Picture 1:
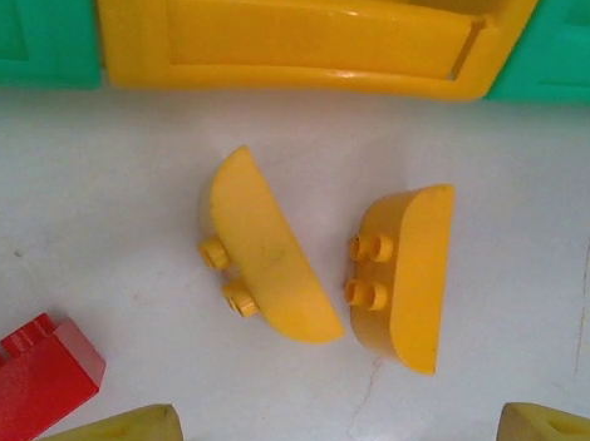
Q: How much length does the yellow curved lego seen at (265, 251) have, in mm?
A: ~53 millimetres
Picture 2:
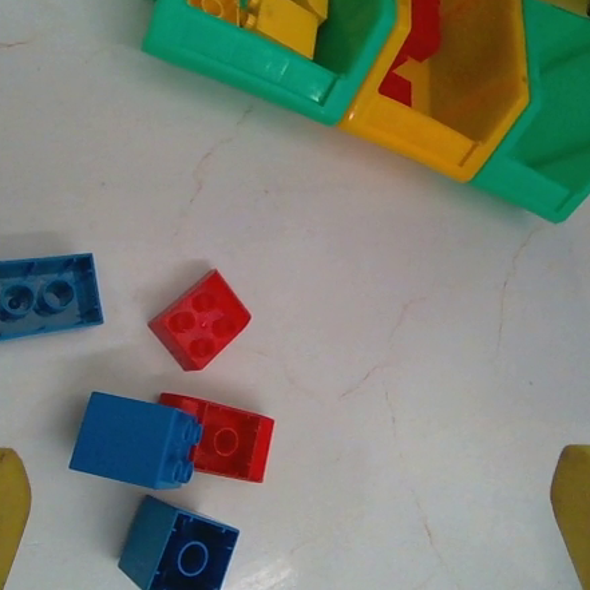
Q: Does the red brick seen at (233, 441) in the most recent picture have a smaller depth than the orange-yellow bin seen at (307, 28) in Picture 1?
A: nope
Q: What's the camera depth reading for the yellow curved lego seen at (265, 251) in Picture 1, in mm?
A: ~141 millimetres
